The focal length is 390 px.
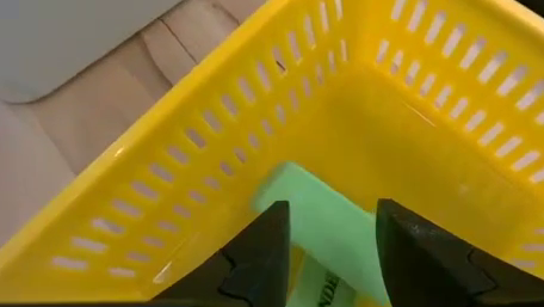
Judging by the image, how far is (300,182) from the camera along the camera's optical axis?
4.80 inches

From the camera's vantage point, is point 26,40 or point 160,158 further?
point 26,40

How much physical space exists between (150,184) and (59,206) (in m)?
0.023

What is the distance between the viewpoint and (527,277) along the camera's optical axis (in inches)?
2.43

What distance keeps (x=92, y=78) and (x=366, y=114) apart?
0.118 m

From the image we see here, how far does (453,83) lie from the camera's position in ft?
0.412

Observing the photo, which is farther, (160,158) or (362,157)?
(362,157)

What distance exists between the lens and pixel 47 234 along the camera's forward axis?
0.099 metres

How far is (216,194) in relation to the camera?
14.2cm

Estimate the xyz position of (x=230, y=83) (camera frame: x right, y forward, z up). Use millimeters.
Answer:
(-11, 111, 20)

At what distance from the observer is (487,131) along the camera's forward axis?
12.8 centimetres

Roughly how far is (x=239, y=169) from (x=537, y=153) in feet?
0.330

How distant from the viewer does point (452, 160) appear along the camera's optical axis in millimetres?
138

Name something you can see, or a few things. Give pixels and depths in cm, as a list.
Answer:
- yellow basket (484,122): 12.6 cm
- light-green stick (317,256): 11.7 cm

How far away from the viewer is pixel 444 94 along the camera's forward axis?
0.433 ft

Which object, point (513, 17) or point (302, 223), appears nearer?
point (513, 17)

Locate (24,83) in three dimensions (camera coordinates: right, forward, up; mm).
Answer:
(-98, 162, 28)

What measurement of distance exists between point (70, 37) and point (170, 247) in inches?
3.56
